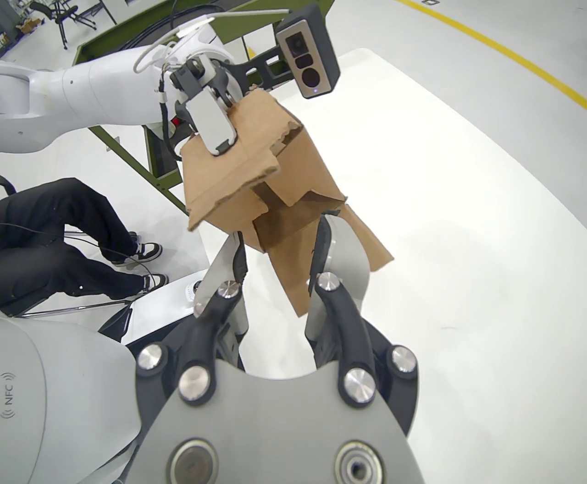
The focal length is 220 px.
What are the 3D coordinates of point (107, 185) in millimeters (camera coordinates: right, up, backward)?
(-1207, 317, -1492)

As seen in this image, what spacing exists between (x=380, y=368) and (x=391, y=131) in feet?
1.657

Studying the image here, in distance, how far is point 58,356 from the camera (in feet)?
0.751

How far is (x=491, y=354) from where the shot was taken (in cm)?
27.7

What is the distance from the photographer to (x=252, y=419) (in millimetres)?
53

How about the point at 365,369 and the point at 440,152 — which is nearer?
the point at 365,369

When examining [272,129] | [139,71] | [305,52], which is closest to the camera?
[272,129]

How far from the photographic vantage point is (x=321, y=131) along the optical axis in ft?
1.625

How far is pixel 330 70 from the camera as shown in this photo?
0.645 feet

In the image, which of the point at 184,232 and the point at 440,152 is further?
the point at 184,232

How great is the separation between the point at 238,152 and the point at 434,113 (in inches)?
20.37

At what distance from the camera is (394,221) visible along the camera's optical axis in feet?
1.251

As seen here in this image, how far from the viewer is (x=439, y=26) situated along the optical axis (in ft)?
5.015

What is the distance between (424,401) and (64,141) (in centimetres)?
283.6

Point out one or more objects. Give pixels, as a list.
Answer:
- carton (298, 160)

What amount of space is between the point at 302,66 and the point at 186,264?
3.542 ft

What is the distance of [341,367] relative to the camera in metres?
0.060

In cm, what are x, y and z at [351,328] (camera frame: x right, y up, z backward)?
(2.2, -3.1, -6.9)
